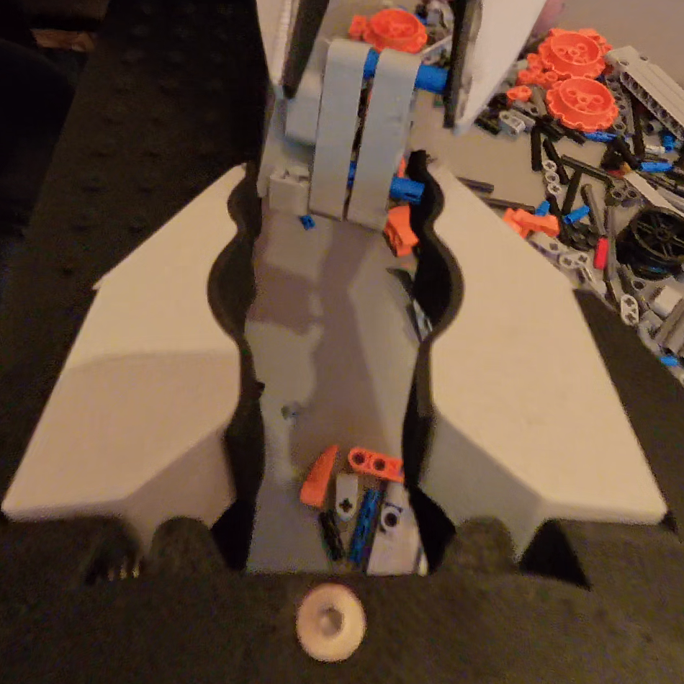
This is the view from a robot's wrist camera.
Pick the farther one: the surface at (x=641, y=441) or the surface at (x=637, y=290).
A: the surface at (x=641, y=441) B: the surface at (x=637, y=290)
B
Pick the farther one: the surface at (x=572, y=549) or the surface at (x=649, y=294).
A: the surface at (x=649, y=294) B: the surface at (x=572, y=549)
A
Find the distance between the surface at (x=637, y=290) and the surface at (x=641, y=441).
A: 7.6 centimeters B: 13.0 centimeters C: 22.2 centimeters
C
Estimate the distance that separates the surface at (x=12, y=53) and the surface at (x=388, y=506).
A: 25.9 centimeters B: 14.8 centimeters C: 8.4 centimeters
A
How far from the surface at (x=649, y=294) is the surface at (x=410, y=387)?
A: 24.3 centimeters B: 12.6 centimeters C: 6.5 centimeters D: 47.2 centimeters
B
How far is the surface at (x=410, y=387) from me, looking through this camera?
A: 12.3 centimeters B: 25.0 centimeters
B
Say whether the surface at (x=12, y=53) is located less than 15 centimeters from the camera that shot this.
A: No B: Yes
A
